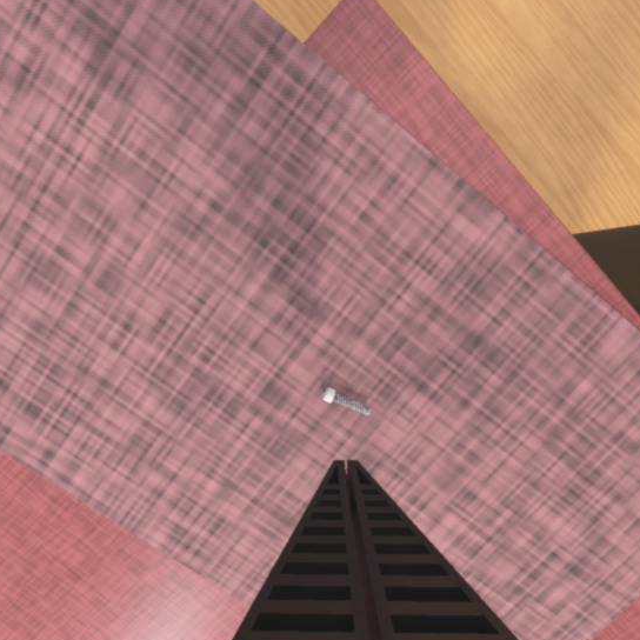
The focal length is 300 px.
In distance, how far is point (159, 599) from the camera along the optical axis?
205 millimetres

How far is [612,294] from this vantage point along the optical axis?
17.3cm

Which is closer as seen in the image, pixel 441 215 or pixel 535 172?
pixel 441 215

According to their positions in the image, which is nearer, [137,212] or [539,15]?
[137,212]

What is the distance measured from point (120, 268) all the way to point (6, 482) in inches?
6.38

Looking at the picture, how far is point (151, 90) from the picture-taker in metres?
0.153

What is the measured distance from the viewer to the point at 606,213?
0.845 meters

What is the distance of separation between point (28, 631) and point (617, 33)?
1.465 meters

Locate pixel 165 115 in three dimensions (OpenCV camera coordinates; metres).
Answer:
(-0.080, -0.105, 0.155)

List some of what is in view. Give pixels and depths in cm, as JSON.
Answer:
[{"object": "bolt", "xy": [345, 401], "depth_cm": 17.4}]

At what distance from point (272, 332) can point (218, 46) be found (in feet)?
0.485

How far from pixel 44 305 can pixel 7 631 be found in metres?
0.238

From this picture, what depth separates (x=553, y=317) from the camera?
0.566 feet

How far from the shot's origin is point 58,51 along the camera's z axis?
5.90 inches

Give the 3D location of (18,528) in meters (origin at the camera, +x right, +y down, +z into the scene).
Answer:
(-0.199, 0.138, 0.196)

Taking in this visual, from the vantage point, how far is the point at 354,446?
185mm

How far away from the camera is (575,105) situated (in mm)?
801
